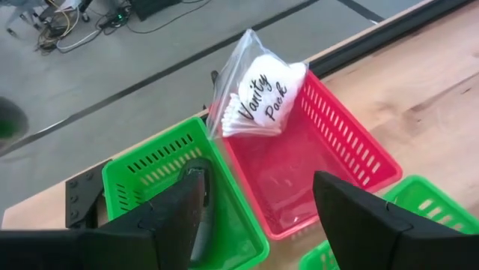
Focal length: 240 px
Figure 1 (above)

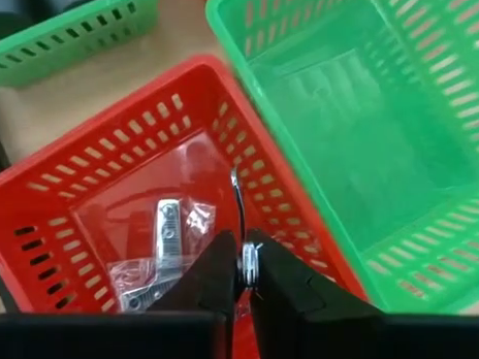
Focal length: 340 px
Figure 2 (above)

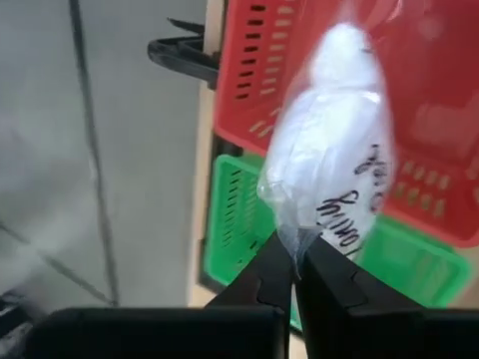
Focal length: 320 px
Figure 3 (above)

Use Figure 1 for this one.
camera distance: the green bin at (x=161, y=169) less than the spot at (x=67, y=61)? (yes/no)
yes
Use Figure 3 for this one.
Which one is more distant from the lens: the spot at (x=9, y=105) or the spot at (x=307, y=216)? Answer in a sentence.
Given the spot at (x=9, y=105) and the spot at (x=307, y=216), the farther one from the lens is the spot at (x=9, y=105).
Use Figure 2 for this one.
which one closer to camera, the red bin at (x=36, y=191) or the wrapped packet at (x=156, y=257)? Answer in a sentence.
The red bin at (x=36, y=191) and the wrapped packet at (x=156, y=257) differ in depth, and the closer of them is the red bin.
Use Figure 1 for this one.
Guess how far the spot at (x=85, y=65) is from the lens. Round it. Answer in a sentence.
Seen from the camera, the spot at (x=85, y=65) lies at a depth of 2.3 m.
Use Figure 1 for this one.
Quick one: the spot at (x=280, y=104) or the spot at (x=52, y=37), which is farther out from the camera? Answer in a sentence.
Comparing the spot at (x=52, y=37) with the spot at (x=280, y=104), the object at greater depth is the spot at (x=52, y=37).
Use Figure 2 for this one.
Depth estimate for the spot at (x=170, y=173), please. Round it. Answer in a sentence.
The distance from the camera to the spot at (x=170, y=173) comes out to 0.2 m.
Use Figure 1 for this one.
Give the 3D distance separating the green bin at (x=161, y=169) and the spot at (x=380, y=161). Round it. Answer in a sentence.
The segment joining the green bin at (x=161, y=169) and the spot at (x=380, y=161) has a length of 0.2 m.
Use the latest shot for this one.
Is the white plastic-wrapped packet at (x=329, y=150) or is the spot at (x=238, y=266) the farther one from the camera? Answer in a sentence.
Between the spot at (x=238, y=266) and the white plastic-wrapped packet at (x=329, y=150), the one that lies farther from the camera is the spot at (x=238, y=266).
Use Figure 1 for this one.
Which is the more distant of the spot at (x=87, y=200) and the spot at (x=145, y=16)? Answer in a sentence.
When the spot at (x=87, y=200) and the spot at (x=145, y=16) are compared by camera distance, the farther is the spot at (x=145, y=16).
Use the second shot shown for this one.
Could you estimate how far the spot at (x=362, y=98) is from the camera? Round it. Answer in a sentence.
Along the camera's viewing axis, the spot at (x=362, y=98) is 0.2 m out.
